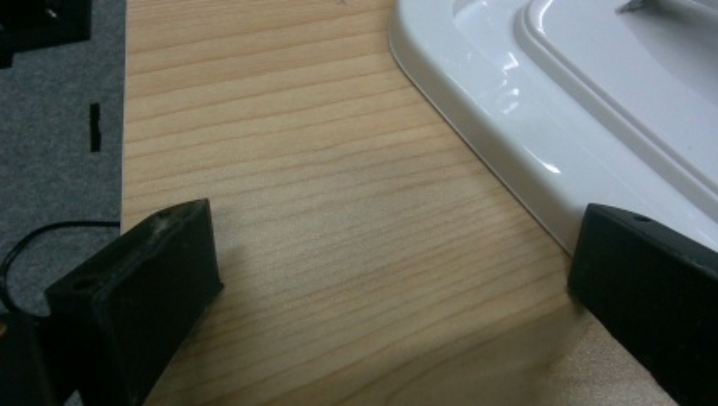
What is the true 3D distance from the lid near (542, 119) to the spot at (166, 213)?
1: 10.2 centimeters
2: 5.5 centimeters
1: 10.2 centimeters
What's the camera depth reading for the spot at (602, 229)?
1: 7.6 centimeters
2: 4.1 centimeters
1: 7.6 centimeters
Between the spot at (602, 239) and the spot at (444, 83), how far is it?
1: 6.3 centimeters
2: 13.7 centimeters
1: 6.3 centimeters
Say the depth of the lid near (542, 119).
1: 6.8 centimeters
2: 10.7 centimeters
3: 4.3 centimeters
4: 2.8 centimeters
2: 10.7 centimeters
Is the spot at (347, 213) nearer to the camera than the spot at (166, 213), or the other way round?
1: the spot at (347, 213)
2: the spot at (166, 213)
2: the spot at (166, 213)
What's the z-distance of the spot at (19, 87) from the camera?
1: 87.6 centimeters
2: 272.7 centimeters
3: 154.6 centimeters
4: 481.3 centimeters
1: 87.6 centimeters
